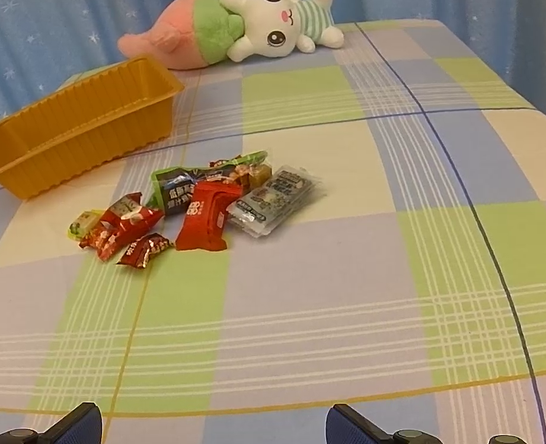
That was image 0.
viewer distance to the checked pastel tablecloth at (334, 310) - 32.1 cm
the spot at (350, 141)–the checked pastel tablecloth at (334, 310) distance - 23.4 cm
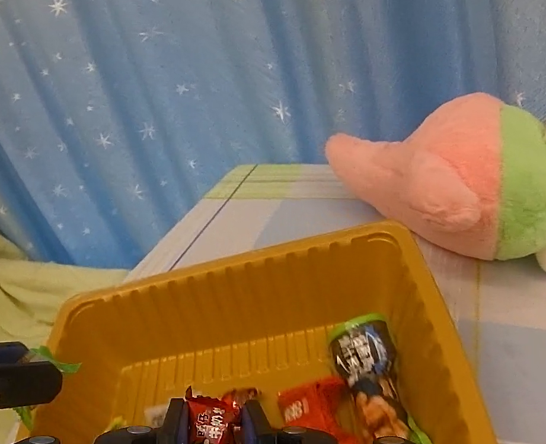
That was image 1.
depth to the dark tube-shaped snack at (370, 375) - 25.8 cm
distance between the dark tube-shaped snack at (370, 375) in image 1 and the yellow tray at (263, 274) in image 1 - 10.6 cm
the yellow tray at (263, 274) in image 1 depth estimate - 31.9 cm
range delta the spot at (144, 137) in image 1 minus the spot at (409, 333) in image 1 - 49.5 cm
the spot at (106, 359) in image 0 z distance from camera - 31.6 cm
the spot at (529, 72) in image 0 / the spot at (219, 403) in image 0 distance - 107.3 cm
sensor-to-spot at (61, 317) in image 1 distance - 31.9 cm
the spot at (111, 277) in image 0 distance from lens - 38.7 cm
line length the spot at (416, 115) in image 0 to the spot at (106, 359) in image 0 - 43.9 cm
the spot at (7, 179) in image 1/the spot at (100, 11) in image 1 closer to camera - The spot at (100, 11) in image 1
